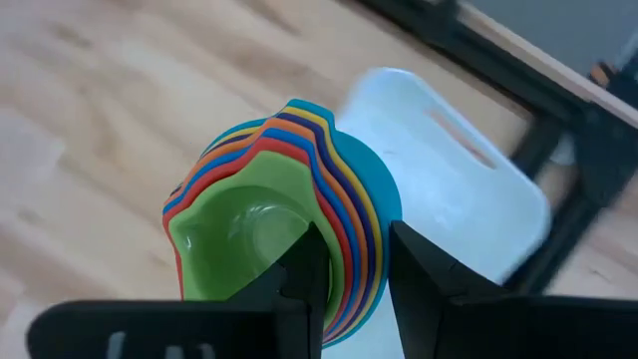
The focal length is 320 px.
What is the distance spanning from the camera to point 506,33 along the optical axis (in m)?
0.257

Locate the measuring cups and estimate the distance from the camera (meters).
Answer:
(268, 219), 0.120 meters

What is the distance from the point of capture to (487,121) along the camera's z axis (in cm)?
27.4

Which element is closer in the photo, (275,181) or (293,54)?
(275,181)

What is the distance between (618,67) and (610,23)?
3.6 cm

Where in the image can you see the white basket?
(448, 199)

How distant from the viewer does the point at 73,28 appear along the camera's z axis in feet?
0.919

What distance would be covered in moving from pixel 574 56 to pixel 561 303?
0.977 feet

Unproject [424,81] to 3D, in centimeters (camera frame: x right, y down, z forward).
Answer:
(8.7, -8.5, 27.6)

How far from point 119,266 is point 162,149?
110 mm

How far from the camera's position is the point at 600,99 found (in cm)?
24.3

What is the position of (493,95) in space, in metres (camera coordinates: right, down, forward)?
(0.146, -0.073, 0.275)

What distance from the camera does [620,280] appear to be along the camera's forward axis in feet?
0.820

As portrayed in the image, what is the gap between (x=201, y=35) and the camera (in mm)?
279

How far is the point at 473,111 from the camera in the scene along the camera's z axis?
0.275 metres

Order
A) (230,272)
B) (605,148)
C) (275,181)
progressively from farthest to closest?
(605,148) > (230,272) > (275,181)

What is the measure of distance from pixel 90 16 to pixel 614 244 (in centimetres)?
47.1

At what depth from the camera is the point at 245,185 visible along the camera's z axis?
9.9 centimetres

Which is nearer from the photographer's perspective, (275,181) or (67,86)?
(275,181)
